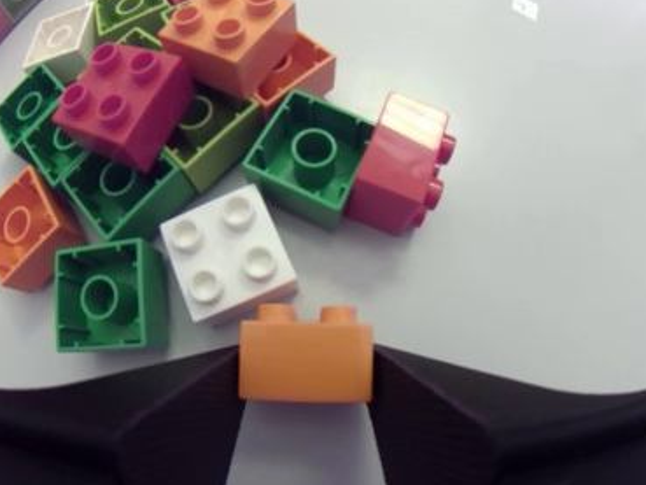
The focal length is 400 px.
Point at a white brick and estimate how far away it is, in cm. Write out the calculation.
Location: (228, 260)
Edge pixels: (175, 276), (279, 236)
Span in the image = √((279 - 175)² + (276 - 236)²) = 111 px
Real span ≈ 3.2 cm
Depth = focal length × real span / span in the image = 400 × 3.2 / 111 = 11.5 cm
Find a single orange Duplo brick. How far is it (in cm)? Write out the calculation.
Location: (307, 351)
Edge pixels: (238, 352), (372, 352)
Span in the image = 372 - 238 = 134 px
Real span ≈ 3.2 cm
Depth = focal length × real span / span in the image = 400 × 3.2 / 134 = 9.6 cm
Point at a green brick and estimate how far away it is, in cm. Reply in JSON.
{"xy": [109, 295], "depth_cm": 11.5}
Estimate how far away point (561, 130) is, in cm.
14.1
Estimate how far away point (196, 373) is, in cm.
6.8
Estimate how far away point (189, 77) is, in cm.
11.0
